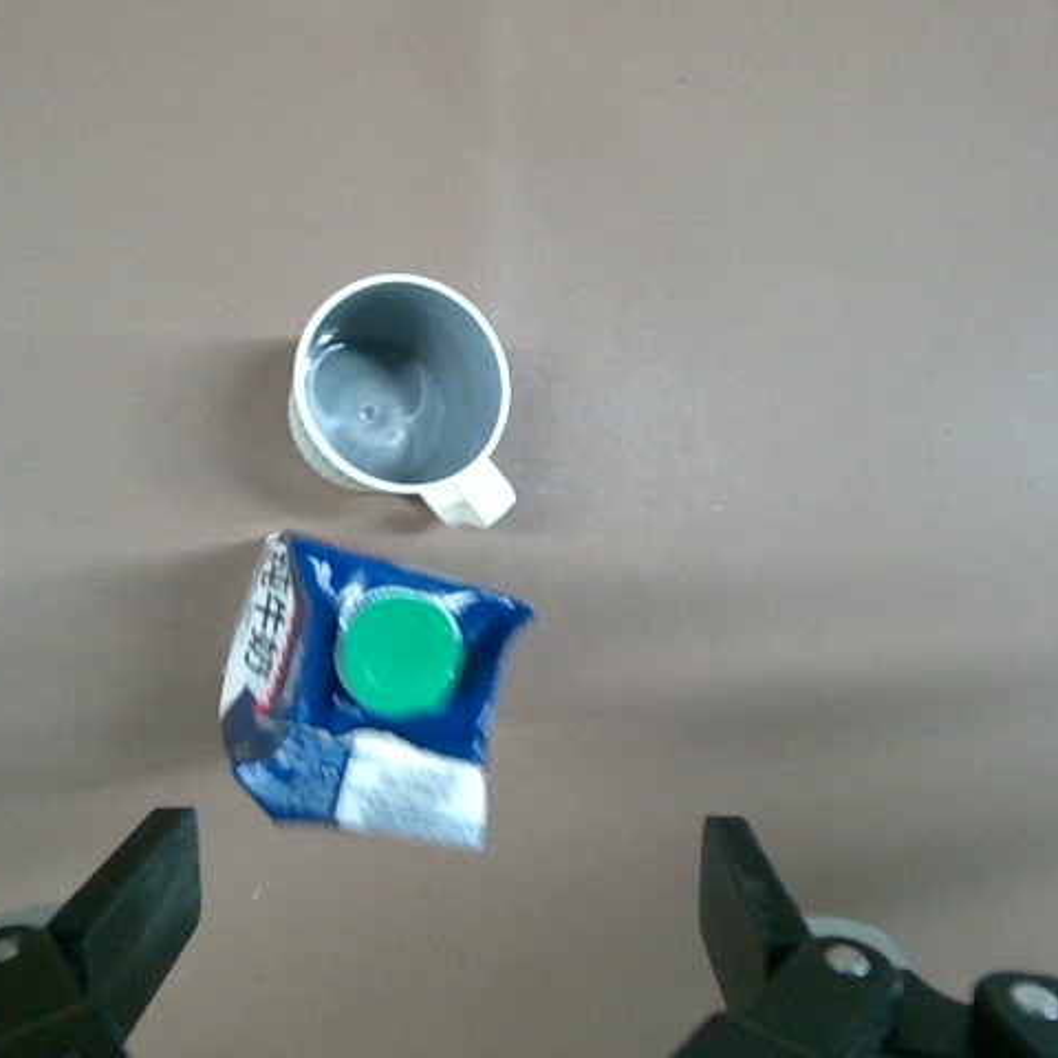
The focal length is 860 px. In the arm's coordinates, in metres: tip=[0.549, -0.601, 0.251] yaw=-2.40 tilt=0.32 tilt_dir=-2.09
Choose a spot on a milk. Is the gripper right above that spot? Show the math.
Milk: at (380, 693)
Where the gripper would land: (321, 675)
Error right in the image ≈ -0.005 m (as if seen from straight overhead; perspective puts the point's pixel right of the landing spot)
Error up in the image ≈ 0.025 m (as if seen from straight overhead; perspective puts the point's pixel below the landing spot)
Image right, in the arm's axes = (cos(yaw), sin(yaw)) = (cos(-2.40), sin(-2.40)) = (-0.737, -0.675)
Image up, in the arm's axes = (-sin(yaw), cos(yaw)) = (0.675, -0.737)
Move = error right * image right + error up * image up = -0.005 * (-0.737, -0.675) + 0.025 * (0.675, -0.737) = (0.021, -0.015) m
Target = tip + move = (0.549, -0.601) + (0.021, -0.015) = (0.570, -0.616) m
Distance to move = sqrt(0.021^2 + (-0.015)^2) = 0.026 m
Lined up (within 0.02 m)? 0.026 >= 0.02, so no
